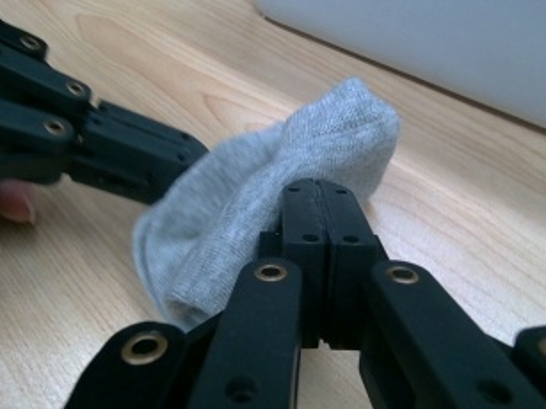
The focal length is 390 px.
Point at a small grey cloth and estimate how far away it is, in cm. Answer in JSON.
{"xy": [331, 144], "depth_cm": 9.1}
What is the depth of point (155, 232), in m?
0.10
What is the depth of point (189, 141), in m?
0.13
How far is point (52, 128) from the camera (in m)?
0.11
